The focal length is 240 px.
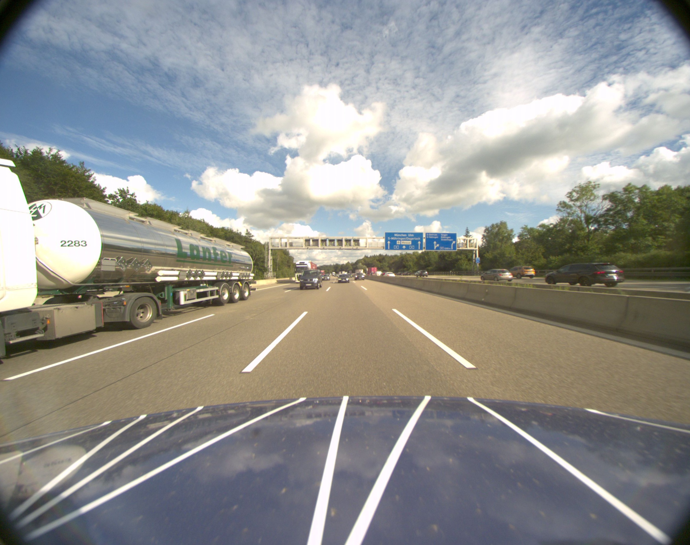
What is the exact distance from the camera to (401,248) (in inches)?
2180

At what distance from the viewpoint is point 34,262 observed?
4.94m

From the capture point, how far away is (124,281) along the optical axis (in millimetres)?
7335

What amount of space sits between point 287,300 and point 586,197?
165 ft

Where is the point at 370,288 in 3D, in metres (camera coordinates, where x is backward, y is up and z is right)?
(-23.10, -1.29, 2.32)

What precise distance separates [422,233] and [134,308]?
54807 mm

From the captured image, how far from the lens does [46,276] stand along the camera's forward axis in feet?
16.7

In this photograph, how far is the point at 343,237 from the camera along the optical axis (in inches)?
2136

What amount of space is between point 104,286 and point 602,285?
24.3 meters

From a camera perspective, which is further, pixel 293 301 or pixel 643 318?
pixel 293 301

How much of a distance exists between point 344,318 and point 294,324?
185cm

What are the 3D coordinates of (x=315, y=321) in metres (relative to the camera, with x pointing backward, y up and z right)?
(-8.46, -1.62, -1.10)

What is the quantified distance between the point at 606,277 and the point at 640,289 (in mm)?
1938

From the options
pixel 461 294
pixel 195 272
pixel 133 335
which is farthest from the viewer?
pixel 461 294

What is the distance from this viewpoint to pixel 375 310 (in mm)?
10364

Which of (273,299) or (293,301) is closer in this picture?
(293,301)

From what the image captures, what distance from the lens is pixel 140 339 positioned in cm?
677

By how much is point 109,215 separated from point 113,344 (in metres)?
3.87

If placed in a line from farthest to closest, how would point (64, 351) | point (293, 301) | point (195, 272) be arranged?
point (293, 301)
point (195, 272)
point (64, 351)

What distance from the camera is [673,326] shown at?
4622 millimetres

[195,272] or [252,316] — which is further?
[195,272]

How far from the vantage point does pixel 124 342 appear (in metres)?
6.46

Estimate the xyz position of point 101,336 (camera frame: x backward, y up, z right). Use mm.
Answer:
(-7236, -1819, -7303)
